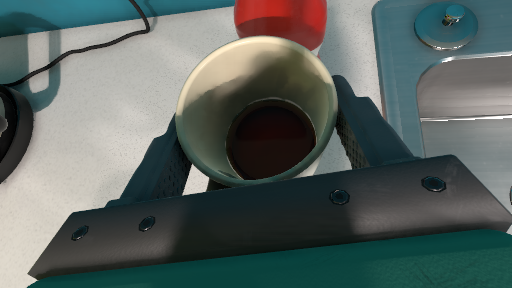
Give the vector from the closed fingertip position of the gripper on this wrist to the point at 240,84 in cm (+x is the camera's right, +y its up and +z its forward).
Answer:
(-1.2, 1.7, 1.3)

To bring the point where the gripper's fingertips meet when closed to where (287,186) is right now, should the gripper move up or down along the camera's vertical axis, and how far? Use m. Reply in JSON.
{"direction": "down", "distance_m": 0.034}

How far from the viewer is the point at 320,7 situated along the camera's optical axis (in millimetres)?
184

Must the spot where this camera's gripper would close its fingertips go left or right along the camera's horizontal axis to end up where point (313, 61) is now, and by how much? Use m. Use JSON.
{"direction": "right", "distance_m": 0.026}

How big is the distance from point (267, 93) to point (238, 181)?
9.2 cm

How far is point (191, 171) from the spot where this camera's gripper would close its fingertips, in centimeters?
19.8

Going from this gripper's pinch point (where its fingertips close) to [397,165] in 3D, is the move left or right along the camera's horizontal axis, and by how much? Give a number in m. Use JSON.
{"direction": "right", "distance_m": 0.034}

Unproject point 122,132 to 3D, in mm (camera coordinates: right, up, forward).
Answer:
(-193, 17, 356)

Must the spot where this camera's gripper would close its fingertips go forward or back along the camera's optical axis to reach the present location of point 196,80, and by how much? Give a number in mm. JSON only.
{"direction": "back", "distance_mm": 18}

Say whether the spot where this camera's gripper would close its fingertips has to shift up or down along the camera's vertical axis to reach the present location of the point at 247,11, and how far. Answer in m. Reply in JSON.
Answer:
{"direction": "up", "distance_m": 0.076}

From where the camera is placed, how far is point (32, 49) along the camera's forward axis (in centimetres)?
43.7

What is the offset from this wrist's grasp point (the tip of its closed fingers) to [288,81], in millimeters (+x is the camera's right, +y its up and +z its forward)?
(19, 17, 8)

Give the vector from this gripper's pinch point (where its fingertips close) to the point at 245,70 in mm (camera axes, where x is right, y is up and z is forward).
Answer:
(-8, 22, 1)

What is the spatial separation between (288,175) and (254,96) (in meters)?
0.09

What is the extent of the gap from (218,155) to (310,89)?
0.239 feet

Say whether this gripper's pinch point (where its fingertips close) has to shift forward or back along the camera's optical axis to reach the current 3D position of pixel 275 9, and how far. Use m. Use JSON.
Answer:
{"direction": "forward", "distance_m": 0.027}

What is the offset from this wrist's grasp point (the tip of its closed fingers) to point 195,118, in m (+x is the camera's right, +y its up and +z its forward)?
(-0.036, -0.008, -0.010)

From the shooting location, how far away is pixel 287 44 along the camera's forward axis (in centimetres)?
12.5

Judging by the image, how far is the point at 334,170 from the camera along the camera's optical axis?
287 mm

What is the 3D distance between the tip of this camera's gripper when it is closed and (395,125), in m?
0.21
